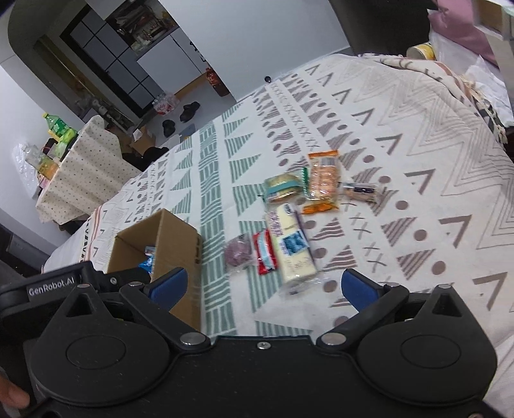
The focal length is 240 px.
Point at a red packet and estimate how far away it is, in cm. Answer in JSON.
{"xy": [265, 250], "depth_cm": 32.1}
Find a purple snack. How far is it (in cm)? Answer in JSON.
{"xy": [239, 252], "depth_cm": 32.6}
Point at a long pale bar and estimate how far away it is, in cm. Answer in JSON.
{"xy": [290, 249], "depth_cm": 28.9}
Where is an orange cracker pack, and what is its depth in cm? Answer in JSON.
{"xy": [323, 181], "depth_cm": 32.6}
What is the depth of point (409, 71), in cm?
31.3
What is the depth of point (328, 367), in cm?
4.6
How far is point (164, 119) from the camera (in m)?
2.303
